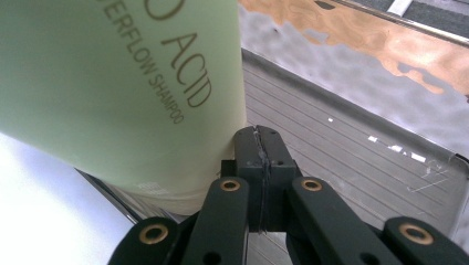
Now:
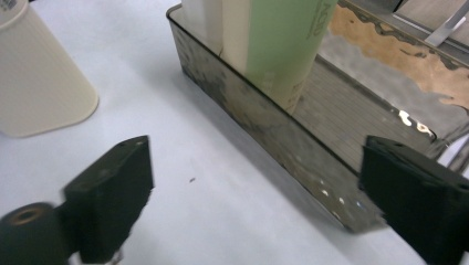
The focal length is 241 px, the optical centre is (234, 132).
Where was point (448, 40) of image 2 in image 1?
out of view
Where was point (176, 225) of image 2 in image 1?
out of view
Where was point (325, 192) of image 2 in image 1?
out of view
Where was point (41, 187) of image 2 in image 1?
out of view
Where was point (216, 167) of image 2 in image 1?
out of view
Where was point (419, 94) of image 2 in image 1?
[438, 109]
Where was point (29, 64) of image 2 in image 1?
out of view
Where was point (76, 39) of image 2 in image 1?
out of view
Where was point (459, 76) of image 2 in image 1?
out of view
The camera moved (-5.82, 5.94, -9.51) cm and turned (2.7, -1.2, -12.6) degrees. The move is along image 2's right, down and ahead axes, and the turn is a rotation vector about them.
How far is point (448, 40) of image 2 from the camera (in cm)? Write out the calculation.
Same point in image 1: out of view, so can't triangulate
Depth ≈ 126.1 cm
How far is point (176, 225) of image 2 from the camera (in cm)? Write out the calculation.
Same point in image 1: out of view, so can't triangulate
Depth ≈ 20.7 cm
